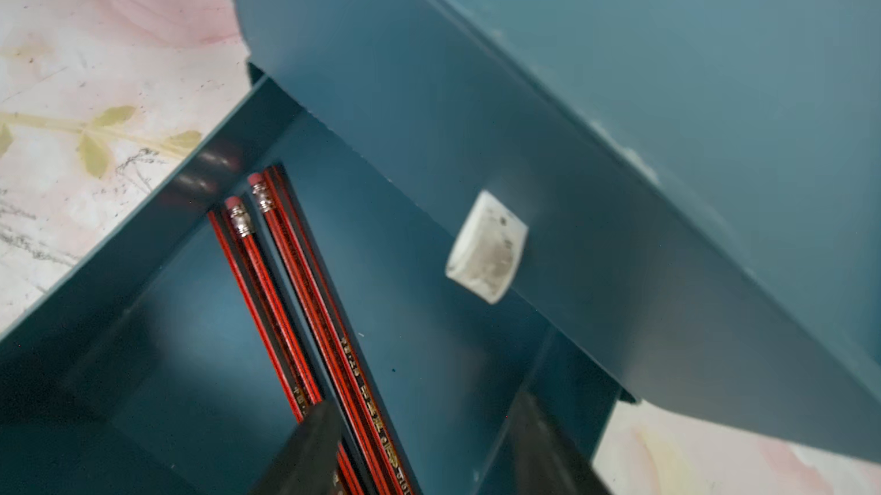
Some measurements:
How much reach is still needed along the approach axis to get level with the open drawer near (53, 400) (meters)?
0.038m
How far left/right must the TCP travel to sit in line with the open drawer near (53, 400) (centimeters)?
left 14.4cm
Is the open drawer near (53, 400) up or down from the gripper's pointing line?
down
